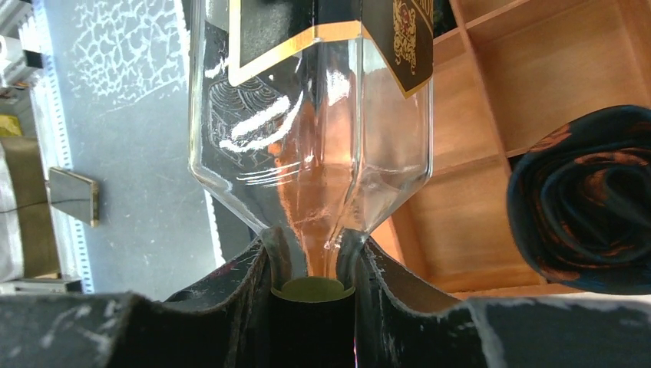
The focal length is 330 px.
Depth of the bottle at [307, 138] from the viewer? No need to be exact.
In camera coordinates, the bottle at [307, 138] has a depth of 0.09 m.

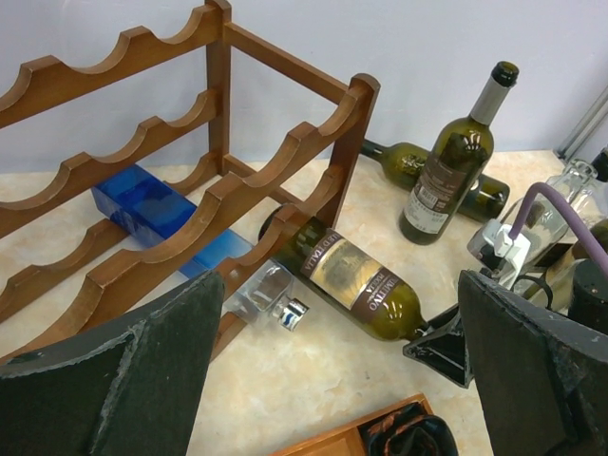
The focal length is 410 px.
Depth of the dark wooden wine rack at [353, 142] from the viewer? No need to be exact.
In camera coordinates, the dark wooden wine rack at [353, 142] has a depth of 0.48 m.

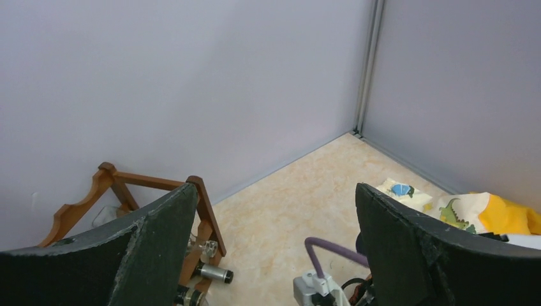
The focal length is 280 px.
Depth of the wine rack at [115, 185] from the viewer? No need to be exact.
In camera coordinates, the wine rack at [115, 185] has a depth of 0.59 m.

